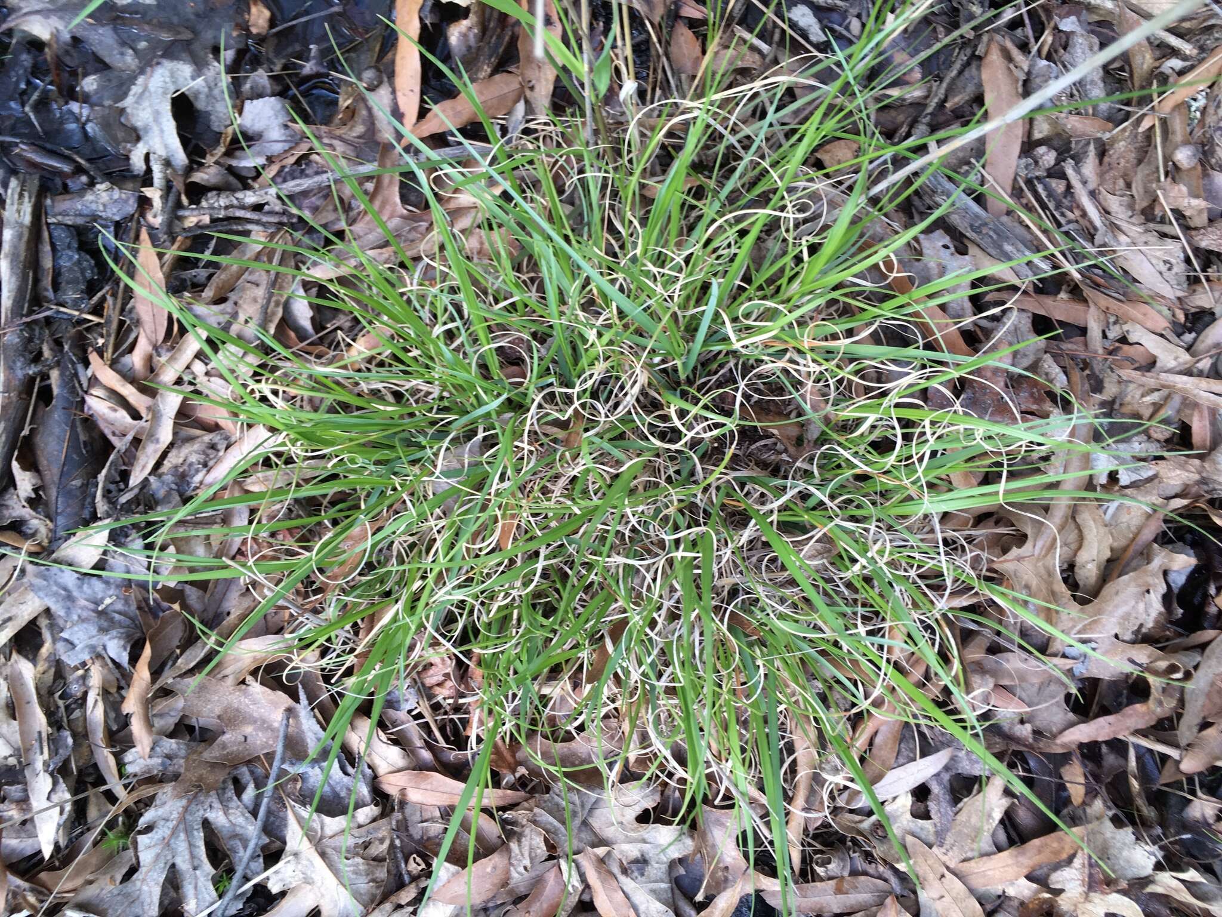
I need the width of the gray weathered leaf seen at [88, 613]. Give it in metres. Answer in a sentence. Side to side, the width of the gray weathered leaf seen at [88, 613] is about 0.049 metres.
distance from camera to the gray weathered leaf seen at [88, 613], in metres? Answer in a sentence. The depth of the gray weathered leaf seen at [88, 613] is 0.490 metres.
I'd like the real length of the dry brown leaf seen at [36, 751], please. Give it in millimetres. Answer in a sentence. A ruler laid along the dry brown leaf seen at [36, 751] would read about 107 millimetres.
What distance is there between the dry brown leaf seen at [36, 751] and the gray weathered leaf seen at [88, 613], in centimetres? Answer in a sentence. Taking depth into account, the dry brown leaf seen at [36, 751] and the gray weathered leaf seen at [88, 613] are 7.7 centimetres apart.
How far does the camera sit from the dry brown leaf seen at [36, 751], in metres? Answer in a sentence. The distance from the camera to the dry brown leaf seen at [36, 751] is 0.488 metres.
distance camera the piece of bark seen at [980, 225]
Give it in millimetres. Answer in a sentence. From where the picture was taken, the piece of bark seen at [980, 225] is about 479 millimetres away.
